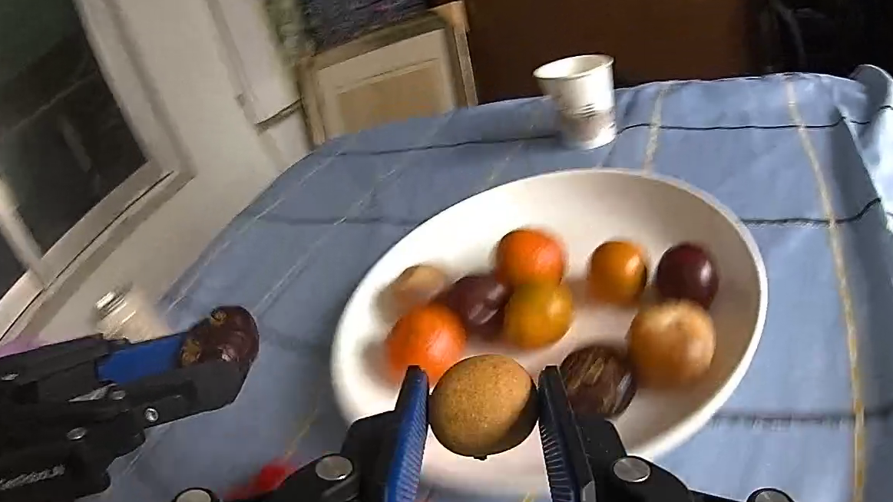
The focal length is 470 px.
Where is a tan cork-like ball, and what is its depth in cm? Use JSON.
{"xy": [484, 404], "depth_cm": 11.1}
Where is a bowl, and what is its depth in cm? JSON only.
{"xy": [728, 229], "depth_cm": 26.1}
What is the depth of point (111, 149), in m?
1.088
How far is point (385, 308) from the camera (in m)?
0.325
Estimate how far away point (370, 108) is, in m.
1.468
